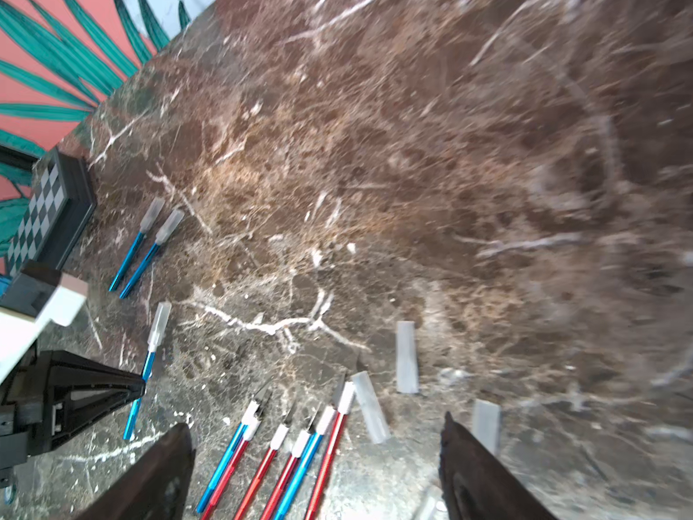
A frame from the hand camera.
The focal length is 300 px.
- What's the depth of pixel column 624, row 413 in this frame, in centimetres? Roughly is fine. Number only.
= 15
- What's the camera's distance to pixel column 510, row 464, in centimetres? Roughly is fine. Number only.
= 17
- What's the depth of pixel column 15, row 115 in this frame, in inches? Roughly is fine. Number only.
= 20
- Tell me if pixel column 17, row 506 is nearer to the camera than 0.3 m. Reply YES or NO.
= NO
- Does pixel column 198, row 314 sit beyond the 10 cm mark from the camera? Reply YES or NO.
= YES
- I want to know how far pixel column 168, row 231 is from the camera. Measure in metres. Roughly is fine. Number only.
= 0.32
